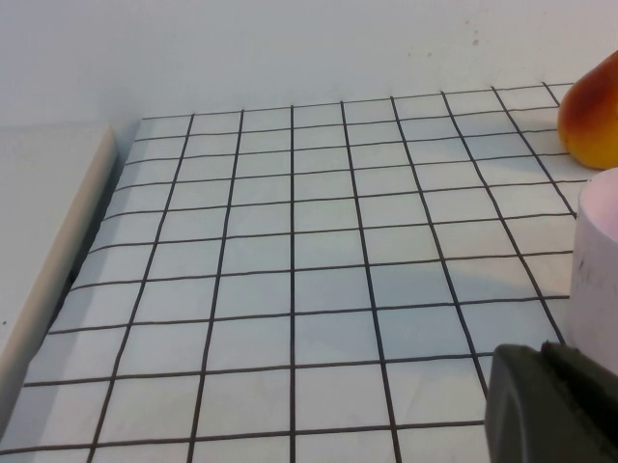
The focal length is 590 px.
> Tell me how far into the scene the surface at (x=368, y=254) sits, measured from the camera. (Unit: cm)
39.7
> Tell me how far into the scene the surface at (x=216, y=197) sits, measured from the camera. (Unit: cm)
46.7
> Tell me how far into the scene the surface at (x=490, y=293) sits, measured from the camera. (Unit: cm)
35.8
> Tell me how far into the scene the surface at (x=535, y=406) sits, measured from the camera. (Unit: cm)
8.9
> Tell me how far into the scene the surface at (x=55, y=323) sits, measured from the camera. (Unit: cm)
36.4
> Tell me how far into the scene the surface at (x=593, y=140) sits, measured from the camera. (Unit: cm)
43.4
